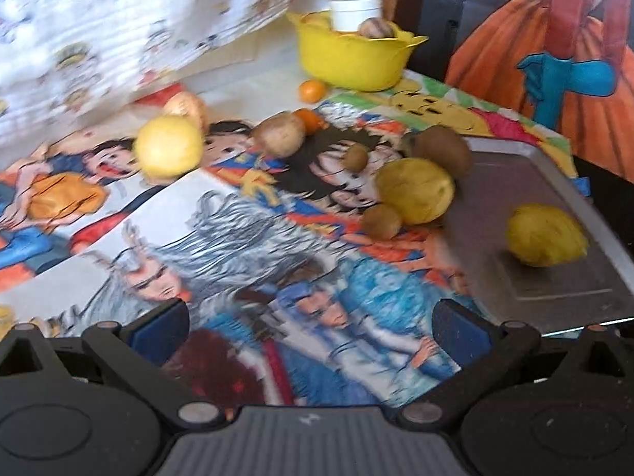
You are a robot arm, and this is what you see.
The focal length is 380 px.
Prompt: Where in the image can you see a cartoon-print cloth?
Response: (x=215, y=243)

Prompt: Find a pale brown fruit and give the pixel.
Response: (x=279, y=134)

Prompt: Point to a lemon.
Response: (x=170, y=149)

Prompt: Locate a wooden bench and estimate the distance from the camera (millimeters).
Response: I can't answer that: there isn't a wooden bench in the photo.

